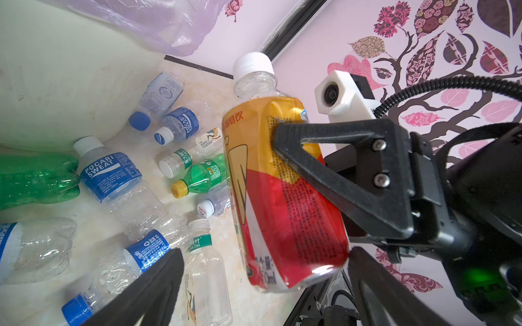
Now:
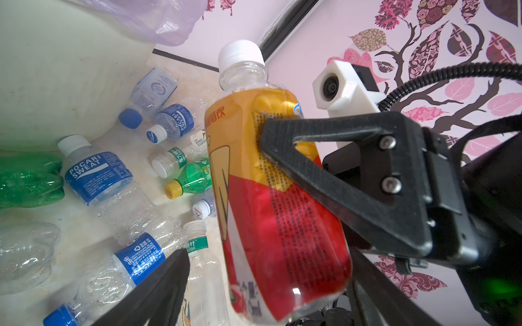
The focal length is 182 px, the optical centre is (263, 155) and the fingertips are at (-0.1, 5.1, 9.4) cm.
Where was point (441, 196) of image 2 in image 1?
[424, 190]
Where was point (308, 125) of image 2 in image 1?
[313, 129]
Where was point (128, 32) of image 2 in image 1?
[146, 46]
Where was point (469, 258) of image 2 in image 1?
[446, 241]
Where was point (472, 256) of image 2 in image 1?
[449, 240]
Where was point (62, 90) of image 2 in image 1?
[83, 96]
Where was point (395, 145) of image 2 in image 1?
[385, 147]
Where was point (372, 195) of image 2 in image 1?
[365, 188]
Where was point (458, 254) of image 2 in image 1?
[436, 238]
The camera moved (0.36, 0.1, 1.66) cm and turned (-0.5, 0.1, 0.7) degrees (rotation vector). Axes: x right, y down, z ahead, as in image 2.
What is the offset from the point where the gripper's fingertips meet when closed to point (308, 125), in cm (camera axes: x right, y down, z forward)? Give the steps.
In image 1: (313, 129)
Lens distortion: small
Corrected for the turn = (313, 129) rotated by (0.5, -0.1, -0.7) degrees = (312, 127)
Disparity in x = 312 - 308 = 4 px, too small to triangulate
Depth by eye ≈ 8.9 cm
Right of the camera = (x - centre x) * depth / focal length = (308 - 263) * 8.9 / 182 = 2.2 cm
Down from the camera = (y - centre y) * depth / focal length = (125 - 155) * 8.9 / 182 = -1.5 cm
From the fingertips = (right, down, depth) - fingertips = (2.2, -1.5, 8.9) - (-0.1, 5.1, 9.4) = (2.3, -6.6, -0.5) cm
Between the fingers? no
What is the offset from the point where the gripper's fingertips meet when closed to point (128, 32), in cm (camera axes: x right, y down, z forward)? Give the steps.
In image 1: (146, 46)
Lens distortion: small
Corrected for the turn = (146, 46) rotated by (0.5, -0.1, -0.7) degrees = (144, 45)
Disparity in x = 144 - 128 = 16 px
Pixels from centre = 144 - 263 = -119 px
Depth = (focal length * move right - pixels from centre * move ahead) / disparity = (182 * 0.36 - (-119) * 1.66) / 16 = (65.52 - (-197.54)) / 16 = 263.06 / 16 = 16.4 cm
Right of the camera ≈ -12.2 cm
Down from the camera ≈ -10.3 cm
From the fingertips = (right, down, depth) - fingertips = (-12.2, -10.3, 16.4) - (-0.1, 5.1, 9.4) = (-12.1, -15.4, 7.0) cm
Between the fingers? no
